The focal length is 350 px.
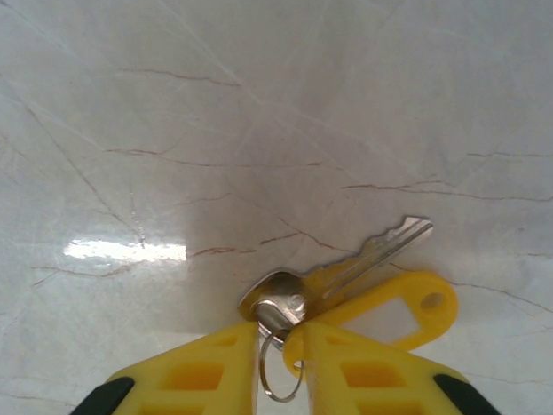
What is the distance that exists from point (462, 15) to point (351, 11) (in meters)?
0.021

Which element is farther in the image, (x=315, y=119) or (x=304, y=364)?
(x=304, y=364)

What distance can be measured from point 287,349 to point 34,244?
0.070 m

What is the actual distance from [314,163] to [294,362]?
56 mm

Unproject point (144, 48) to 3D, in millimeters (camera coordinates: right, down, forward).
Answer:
(-26, -31, 67)

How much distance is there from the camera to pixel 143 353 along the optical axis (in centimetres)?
10.0

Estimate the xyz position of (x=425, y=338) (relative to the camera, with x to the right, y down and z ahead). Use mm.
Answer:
(41, 36, 96)

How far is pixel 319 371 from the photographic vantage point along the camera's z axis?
0.218 ft

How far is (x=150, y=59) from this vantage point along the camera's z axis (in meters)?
0.068

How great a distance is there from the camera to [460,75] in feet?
0.230

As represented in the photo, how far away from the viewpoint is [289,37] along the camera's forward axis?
67mm

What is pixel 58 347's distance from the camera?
0.324ft

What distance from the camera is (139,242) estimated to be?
8.5cm

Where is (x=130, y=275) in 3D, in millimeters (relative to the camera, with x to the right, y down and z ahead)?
(-37, 18, 89)

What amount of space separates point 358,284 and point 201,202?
0.045m

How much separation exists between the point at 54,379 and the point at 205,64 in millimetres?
102

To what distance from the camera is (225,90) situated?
71mm

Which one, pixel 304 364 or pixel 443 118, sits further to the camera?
pixel 304 364

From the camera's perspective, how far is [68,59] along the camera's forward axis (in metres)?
0.068

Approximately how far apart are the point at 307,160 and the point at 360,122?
14 mm
